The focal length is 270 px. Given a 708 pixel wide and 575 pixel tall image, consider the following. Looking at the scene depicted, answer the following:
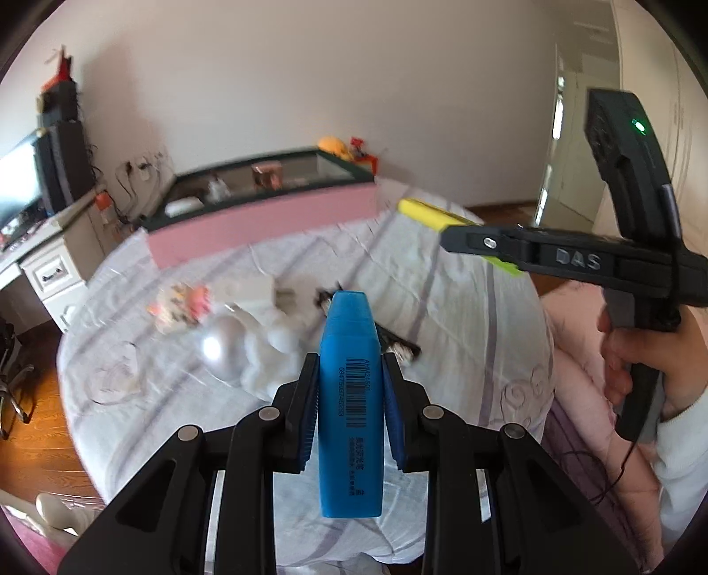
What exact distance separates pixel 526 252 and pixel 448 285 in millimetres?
135

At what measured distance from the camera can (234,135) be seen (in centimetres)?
110.9

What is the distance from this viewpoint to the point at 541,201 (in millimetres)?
2603

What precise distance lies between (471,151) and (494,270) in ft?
6.716

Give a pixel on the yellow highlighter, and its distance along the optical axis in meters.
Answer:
(425, 212), 0.184 meters

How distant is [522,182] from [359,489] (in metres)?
3.113

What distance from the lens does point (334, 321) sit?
12.0 cm

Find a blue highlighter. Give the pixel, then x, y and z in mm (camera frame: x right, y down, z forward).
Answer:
(351, 398), at (1, 40, 95)

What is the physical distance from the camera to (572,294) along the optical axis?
0.473 meters

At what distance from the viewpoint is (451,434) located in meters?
0.064

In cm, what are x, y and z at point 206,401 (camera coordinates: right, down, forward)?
(-8.7, 6.8, 14.3)

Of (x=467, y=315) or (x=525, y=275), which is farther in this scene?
(x=525, y=275)

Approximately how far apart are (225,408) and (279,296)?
101 millimetres

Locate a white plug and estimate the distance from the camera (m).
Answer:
(261, 290), 0.201 m

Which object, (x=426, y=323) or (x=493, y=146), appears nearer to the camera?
(x=426, y=323)

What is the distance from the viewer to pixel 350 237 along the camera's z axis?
0.985 feet

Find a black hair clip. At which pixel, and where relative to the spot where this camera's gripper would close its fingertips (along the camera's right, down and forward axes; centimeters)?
(394, 345), offset (3.1, 0.0, 4.3)

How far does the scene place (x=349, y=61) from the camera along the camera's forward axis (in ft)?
3.564

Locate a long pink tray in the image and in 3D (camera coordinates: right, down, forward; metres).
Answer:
[266, 221], at (-0.091, -0.078, 0.290)

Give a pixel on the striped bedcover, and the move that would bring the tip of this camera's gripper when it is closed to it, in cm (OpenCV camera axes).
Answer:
(465, 319), offset (9.2, -1.3, 6.8)

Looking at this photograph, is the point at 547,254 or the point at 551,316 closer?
the point at 547,254

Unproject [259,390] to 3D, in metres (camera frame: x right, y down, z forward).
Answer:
(-0.048, 0.054, 0.136)

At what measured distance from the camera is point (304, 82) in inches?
42.61
